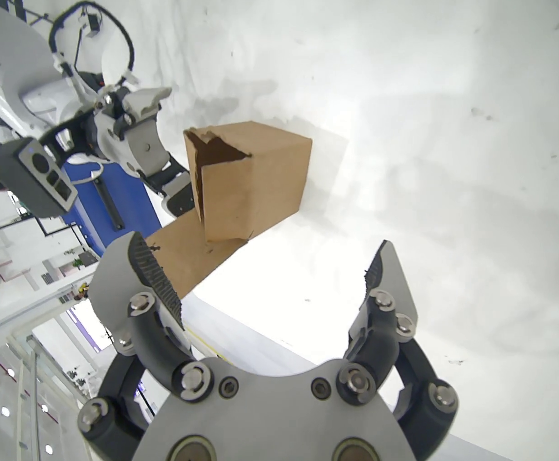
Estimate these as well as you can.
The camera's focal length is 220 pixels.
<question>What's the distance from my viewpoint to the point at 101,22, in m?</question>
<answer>The depth is 1.574 meters.</answer>
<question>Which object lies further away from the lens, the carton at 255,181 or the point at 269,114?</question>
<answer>My answer is the point at 269,114.</answer>
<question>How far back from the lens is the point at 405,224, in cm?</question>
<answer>Somewhere near 18.4 centimeters.</answer>
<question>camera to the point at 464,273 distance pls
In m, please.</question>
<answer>I'd estimate 0.169 meters.</answer>
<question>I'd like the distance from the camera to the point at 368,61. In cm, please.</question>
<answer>I'd say 15.3 centimeters.</answer>
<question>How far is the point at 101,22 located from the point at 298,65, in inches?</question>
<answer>~100.0 inches</answer>
